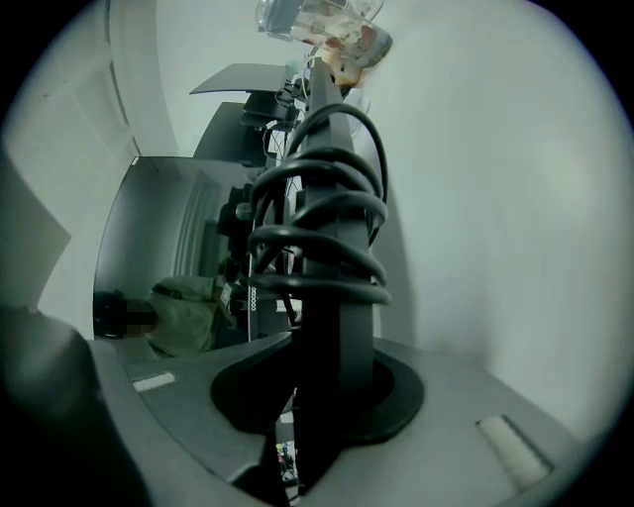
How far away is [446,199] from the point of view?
3.23 inches

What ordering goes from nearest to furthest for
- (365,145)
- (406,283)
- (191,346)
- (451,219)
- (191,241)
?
(451,219), (406,283), (365,145), (191,346), (191,241)

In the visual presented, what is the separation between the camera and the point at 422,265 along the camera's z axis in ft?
0.33

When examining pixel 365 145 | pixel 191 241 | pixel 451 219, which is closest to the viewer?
pixel 451 219

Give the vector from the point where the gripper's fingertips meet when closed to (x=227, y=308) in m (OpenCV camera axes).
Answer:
(-0.153, 0.042, 0.128)

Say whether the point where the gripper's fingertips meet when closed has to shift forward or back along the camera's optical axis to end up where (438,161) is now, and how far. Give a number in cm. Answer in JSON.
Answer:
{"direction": "back", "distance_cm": 2.3}

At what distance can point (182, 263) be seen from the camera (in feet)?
0.70

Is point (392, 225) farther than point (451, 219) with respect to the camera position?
Yes

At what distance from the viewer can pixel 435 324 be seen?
0.278 ft

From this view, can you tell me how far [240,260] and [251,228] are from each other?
7.2 centimetres

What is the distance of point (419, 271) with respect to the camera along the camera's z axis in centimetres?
10.2

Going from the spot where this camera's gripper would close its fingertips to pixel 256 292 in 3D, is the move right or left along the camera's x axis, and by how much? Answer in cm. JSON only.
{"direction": "left", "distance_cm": 10.7}

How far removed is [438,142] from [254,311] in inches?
13.11

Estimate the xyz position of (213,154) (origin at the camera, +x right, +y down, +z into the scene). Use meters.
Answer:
(-0.507, -0.490, 0.562)

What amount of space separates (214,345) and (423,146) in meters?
0.38

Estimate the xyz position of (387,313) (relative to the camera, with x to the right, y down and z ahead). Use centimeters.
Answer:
(6.5, 5.4, 12.6)

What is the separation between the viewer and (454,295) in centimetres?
7.6

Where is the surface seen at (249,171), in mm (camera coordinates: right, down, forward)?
(-163, -199, 312)

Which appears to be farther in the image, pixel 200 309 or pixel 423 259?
pixel 200 309

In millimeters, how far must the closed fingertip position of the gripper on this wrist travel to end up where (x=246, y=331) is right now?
198

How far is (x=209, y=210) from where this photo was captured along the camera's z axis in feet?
0.84

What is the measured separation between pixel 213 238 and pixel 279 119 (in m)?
0.64

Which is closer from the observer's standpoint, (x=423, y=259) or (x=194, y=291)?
(x=423, y=259)

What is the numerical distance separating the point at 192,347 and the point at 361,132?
42.5 centimetres

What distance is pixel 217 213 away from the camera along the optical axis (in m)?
0.26

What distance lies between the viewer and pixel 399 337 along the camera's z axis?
0.11 meters

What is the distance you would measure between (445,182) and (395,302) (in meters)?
0.10
